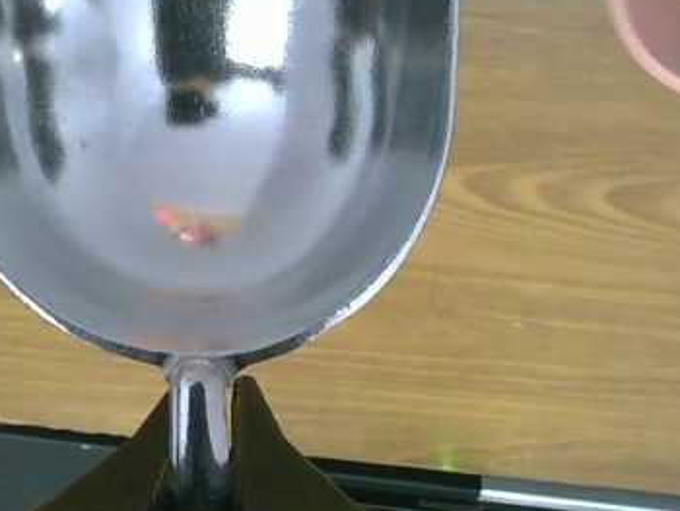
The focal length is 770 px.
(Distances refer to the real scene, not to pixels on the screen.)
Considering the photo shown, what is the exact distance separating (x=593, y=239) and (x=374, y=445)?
6.31 inches

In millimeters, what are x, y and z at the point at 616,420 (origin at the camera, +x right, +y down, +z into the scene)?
(116, 70, 335)

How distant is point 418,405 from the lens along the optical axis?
13.14 inches

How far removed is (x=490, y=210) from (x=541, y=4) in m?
0.070

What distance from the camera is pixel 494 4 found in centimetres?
19.1

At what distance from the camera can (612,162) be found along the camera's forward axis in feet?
0.747

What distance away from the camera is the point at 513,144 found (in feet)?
0.732

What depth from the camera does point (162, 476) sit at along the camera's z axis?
91 mm

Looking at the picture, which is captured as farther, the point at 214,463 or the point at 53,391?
the point at 53,391

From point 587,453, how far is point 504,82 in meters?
0.213

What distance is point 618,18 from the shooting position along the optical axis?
14.5 centimetres

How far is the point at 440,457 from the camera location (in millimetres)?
369

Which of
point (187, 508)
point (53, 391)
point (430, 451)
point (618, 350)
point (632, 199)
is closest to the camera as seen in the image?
point (187, 508)

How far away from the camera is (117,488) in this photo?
0.086 m

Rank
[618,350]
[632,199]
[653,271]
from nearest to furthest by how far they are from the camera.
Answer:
[632,199] < [653,271] < [618,350]

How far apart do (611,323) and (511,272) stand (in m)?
0.047

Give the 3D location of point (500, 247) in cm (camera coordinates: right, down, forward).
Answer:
(5.1, -0.2, 25.6)

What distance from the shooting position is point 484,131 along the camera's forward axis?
0.723ft

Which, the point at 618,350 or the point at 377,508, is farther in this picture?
the point at 377,508

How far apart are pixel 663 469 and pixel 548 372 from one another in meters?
0.103

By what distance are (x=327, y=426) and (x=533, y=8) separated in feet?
0.714

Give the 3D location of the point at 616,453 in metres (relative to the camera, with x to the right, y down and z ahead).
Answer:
(0.124, 0.090, 0.358)

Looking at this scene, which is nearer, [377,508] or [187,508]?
[187,508]
